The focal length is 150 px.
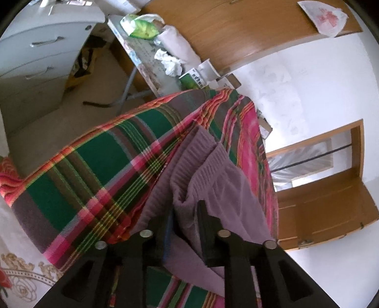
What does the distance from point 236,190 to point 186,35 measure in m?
1.023

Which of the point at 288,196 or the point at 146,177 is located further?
the point at 288,196

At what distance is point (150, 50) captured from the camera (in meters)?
0.440

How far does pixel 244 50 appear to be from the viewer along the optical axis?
2.353ft

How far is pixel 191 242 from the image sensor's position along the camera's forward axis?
111 millimetres

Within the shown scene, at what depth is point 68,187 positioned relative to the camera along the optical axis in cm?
7.4

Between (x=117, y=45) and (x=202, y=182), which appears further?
(x=117, y=45)

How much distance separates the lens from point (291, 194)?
1.766m

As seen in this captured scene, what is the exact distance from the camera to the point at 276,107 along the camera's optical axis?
1292mm

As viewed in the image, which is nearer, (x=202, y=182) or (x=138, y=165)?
(x=138, y=165)

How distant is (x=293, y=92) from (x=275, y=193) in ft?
3.452

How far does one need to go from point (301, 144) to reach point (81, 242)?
182.4 centimetres

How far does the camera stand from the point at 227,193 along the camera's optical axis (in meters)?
0.175

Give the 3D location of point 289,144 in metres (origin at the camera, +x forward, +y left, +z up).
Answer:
(1.394, -1.101, 0.127)

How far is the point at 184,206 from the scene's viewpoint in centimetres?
11.7

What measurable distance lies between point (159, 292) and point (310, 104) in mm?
1727

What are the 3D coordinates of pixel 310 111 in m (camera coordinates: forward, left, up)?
(1.132, -1.232, 0.461)
